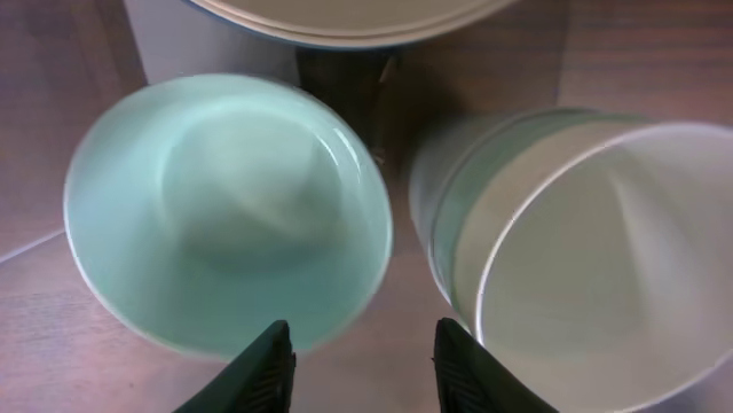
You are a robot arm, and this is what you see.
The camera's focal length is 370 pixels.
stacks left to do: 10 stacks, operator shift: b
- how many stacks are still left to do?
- there are 10 stacks left to do.
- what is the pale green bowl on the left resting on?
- a brown wood-look surface
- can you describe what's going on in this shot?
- a dark two-fingered gripper is held open over a brown wood-look surface. there's a pale green bowl on the left and a stack of cups or bowls in white and green tones on the right. another round, light-colored item is partly cut off at the top.
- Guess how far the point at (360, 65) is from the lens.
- 18.4cm.
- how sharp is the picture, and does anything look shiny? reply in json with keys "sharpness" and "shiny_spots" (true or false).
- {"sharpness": "somewhat blurry", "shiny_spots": true}
